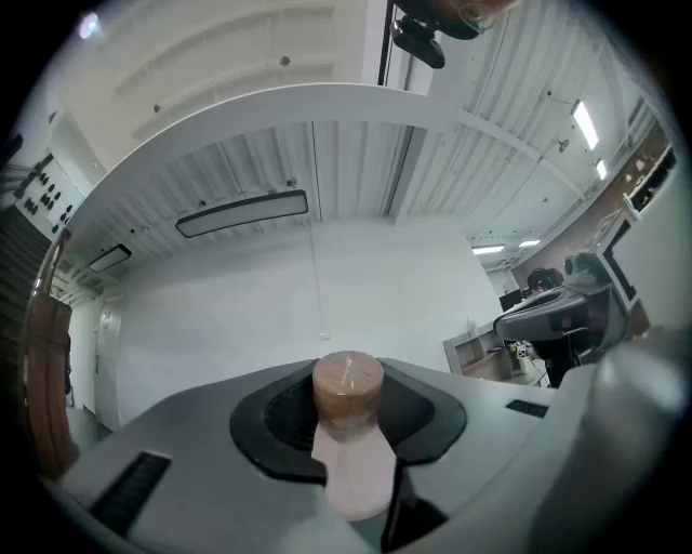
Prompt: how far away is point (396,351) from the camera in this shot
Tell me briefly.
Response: It's 1.25 m away.

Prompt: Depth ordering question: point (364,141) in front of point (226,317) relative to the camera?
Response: yes

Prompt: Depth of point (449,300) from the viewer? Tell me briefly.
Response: It's 1.46 m away.

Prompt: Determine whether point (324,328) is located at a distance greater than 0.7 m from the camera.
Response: yes

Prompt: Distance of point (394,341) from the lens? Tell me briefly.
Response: About 1.28 m.

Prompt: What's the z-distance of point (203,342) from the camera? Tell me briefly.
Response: Maybe 1.18 m.

